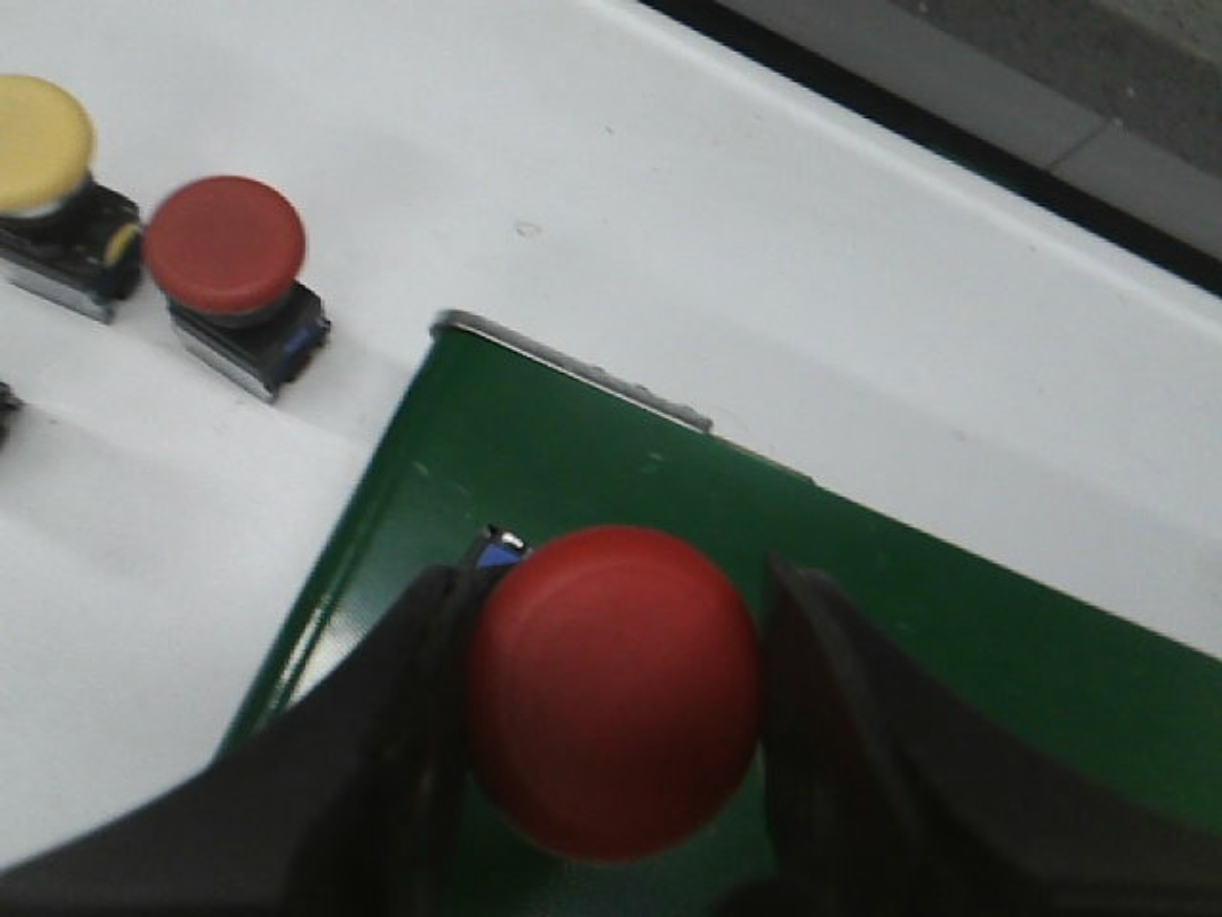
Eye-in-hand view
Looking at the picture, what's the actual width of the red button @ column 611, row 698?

Best guess: 3.5 centimeters.

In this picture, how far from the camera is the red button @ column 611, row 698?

Somewhere near 11.0 centimeters.

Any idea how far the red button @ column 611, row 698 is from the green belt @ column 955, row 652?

Just about 17.1 centimeters.

